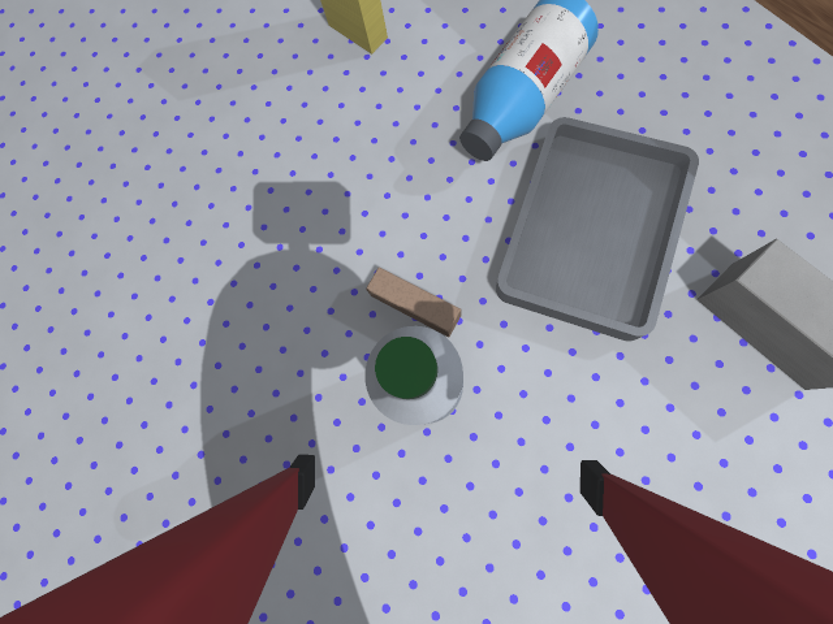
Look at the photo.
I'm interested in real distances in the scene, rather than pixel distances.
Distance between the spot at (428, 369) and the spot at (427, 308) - 115 mm
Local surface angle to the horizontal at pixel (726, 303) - 90 deg
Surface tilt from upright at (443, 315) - 90 deg
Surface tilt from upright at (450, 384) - 31 deg
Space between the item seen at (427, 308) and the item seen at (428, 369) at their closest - 12 mm
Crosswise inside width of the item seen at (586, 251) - 100 mm
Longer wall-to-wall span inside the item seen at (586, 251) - 139 mm
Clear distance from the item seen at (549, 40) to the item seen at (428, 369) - 151 mm
